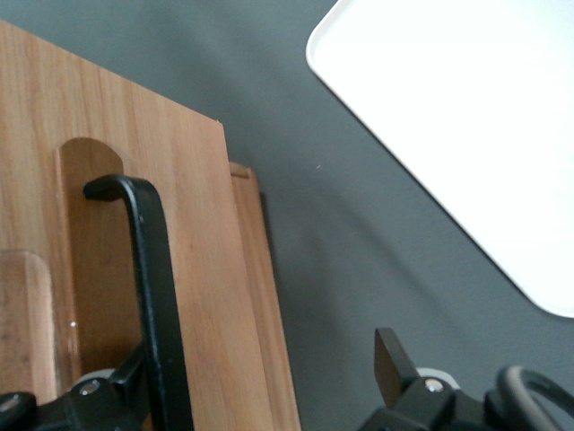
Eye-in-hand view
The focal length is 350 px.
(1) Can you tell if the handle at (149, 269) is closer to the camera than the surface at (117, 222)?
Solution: yes
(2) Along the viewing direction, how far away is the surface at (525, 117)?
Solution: ~12.2 inches
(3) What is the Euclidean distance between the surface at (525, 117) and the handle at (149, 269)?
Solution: ~13.4 inches
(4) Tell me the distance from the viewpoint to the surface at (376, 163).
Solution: ~14.5 inches
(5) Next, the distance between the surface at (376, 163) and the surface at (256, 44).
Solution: ~8.9 inches
